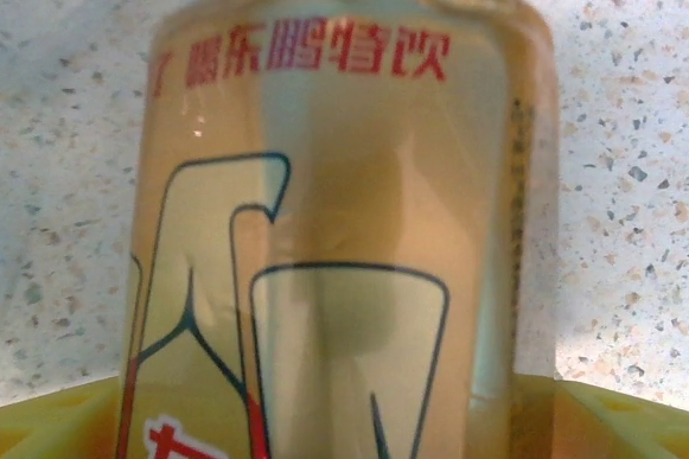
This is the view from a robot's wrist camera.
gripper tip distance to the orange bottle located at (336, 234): 46 mm.
